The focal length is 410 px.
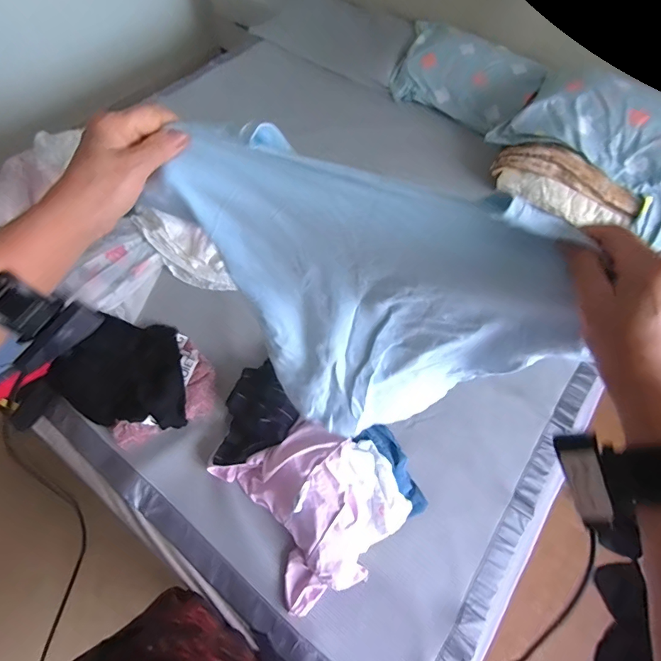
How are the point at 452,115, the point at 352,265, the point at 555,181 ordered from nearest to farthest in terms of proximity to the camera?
the point at 352,265, the point at 555,181, the point at 452,115

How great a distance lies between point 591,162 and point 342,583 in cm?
135.4

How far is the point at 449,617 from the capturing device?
31.26 inches

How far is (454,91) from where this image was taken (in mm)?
1558

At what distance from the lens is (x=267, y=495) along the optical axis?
857 millimetres

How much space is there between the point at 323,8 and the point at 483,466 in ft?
6.29

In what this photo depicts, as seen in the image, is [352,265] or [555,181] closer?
[352,265]

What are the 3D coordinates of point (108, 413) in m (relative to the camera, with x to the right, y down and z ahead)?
(-0.505, 0.189, 0.925)

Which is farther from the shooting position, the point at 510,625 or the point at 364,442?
the point at 510,625

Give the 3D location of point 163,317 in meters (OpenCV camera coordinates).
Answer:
(-0.452, -0.035, 1.101)

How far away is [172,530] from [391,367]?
631 millimetres

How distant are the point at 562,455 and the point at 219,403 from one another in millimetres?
794

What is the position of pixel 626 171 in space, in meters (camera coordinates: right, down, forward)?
(0.890, -0.479, 1.224)

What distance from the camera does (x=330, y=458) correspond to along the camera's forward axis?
2.679ft

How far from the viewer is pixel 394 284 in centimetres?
42.9

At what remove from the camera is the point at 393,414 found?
0.70 meters

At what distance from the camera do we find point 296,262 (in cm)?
45.5

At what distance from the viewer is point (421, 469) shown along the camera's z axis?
0.96 metres

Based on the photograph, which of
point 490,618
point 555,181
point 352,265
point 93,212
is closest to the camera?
point 93,212

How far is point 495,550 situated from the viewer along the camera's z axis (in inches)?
33.96

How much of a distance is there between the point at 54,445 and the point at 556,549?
1463 millimetres

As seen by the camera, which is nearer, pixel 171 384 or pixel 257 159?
pixel 257 159

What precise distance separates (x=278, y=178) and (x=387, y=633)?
88.9cm
